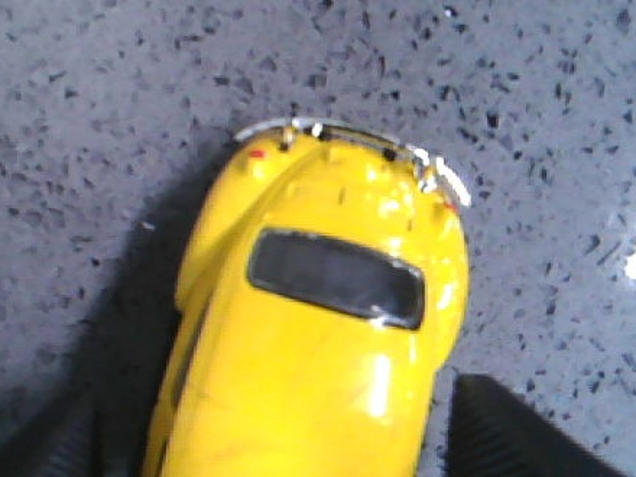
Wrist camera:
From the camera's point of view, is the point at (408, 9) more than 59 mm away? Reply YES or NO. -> YES
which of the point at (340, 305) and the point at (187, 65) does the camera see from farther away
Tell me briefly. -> Probably the point at (187, 65).
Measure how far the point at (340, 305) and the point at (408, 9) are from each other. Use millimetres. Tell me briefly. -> About 62 mm, straight-line.
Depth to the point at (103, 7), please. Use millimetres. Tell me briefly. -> Its depth is about 127 mm.
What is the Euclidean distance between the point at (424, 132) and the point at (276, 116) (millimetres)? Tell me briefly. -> My estimate is 28 mm.
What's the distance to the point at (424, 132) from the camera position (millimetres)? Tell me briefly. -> I'd estimate 133 mm.
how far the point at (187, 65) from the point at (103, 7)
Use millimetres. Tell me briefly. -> That's roughly 18 mm.
